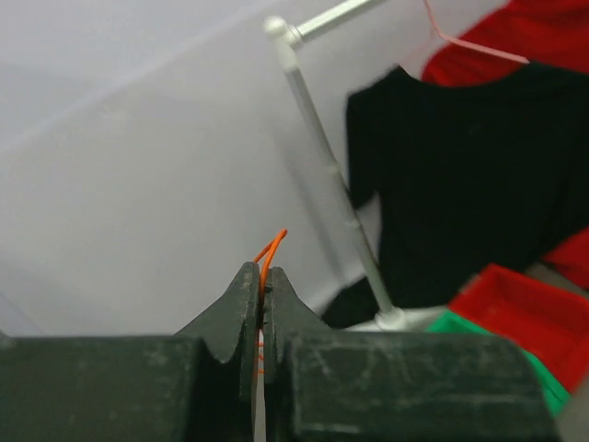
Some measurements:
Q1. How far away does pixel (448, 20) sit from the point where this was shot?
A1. The depth is 77.2 cm.

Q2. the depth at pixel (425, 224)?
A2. Roughly 79.6 cm.

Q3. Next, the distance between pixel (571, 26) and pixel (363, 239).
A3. Close to 44.7 cm.

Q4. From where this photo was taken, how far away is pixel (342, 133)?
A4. Roughly 78.8 cm from the viewpoint.

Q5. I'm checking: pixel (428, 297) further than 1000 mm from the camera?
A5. Nope

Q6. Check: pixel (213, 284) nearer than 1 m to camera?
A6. Yep

